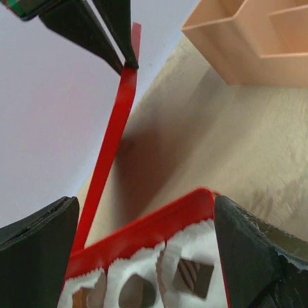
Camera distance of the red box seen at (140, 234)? 23 cm
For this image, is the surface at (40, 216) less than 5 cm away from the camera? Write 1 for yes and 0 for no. 0
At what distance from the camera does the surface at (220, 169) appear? 27 cm
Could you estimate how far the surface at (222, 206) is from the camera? 13 cm
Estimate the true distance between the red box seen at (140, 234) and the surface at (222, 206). 12 cm
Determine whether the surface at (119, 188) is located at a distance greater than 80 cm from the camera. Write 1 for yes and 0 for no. 0
